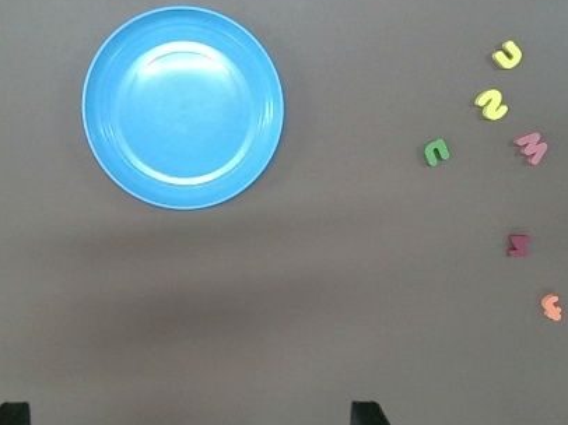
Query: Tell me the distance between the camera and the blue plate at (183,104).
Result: 547 millimeters
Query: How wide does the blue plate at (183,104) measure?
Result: 196 millimeters
